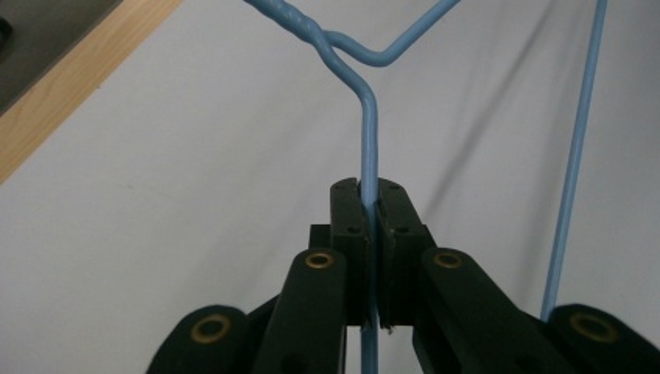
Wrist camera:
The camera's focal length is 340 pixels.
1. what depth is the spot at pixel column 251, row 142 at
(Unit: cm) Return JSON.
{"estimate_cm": 24.1}
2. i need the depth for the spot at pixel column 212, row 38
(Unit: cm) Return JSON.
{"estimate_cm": 28.6}
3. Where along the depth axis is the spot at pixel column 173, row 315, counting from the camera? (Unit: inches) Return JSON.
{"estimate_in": 8.0}
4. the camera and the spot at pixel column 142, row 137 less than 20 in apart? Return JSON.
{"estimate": true}
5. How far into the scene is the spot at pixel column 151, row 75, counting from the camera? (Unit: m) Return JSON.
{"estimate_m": 0.279}
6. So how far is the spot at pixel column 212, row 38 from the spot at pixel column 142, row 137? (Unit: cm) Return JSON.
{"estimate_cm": 10.3}
